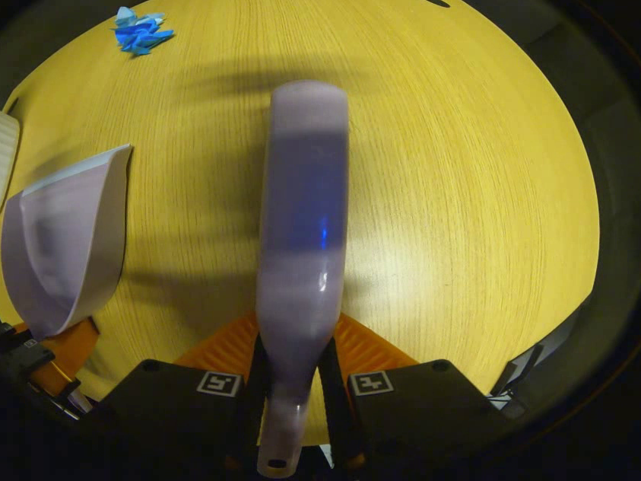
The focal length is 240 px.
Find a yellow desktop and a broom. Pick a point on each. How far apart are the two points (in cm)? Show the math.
Yellow desktop: at (484, 162), depth ~ 14.1 cm
Broom: at (302, 221), depth ~ 9.7 cm
Gap in the image plane ~ 15.5 cm
Depth gap = 14.1 - 9.7 = 4.4 cm
Distance = sqrt(gap in the image plane**2 + depth gap**2) = sqrt(15.5**2 + 4.4**2) = 16.1 cm
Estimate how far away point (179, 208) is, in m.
0.15
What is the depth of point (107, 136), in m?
0.17
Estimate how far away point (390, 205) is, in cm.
14.1
